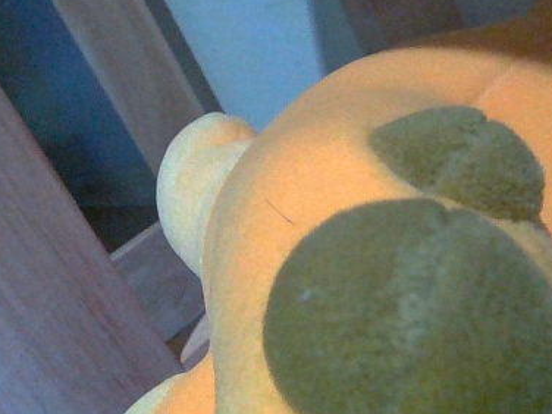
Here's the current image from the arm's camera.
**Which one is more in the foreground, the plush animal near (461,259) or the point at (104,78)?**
The plush animal near (461,259), it seems.

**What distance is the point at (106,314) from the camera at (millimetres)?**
About 198 mm from the camera.

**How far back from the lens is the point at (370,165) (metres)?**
0.070 m.

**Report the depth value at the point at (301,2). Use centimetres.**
That's 41.2 cm.

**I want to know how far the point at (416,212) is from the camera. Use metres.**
0.060 m.

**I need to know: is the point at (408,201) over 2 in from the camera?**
Yes

